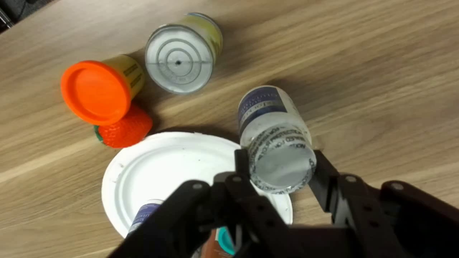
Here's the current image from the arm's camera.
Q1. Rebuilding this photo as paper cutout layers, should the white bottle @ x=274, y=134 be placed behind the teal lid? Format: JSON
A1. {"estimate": "no"}

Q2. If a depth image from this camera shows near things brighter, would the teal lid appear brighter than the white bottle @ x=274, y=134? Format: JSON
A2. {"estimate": "no"}

